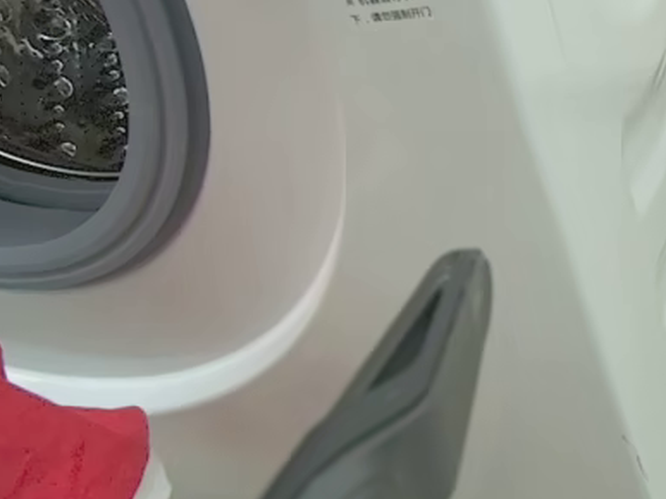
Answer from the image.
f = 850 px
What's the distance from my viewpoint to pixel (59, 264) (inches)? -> ~18.7 inches.
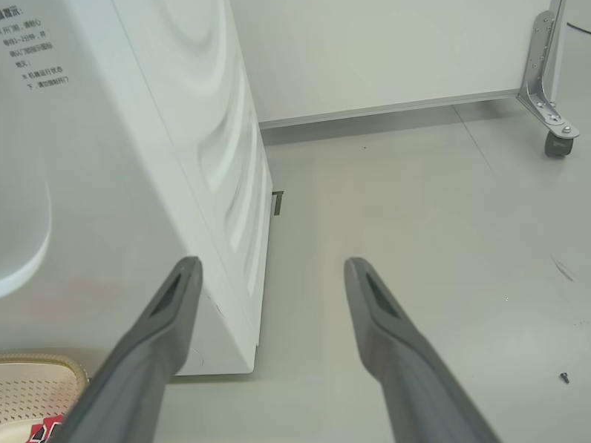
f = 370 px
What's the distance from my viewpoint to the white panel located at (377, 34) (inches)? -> ~32.2 inches.
